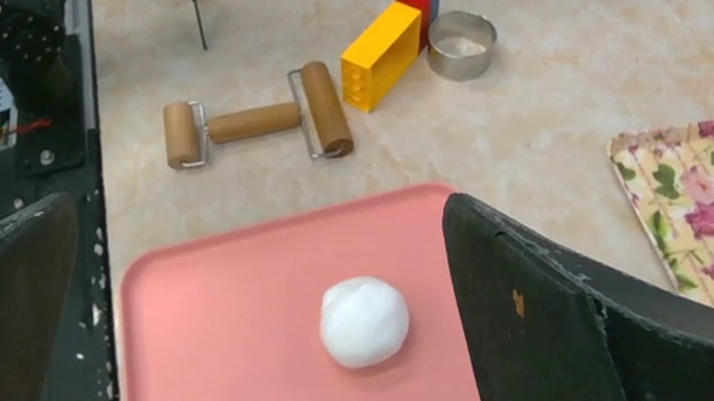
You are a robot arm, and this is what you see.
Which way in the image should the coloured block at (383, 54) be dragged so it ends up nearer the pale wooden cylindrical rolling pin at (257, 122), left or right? left
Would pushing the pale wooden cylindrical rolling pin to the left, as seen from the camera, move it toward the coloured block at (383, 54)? no
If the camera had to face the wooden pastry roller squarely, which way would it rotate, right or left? left
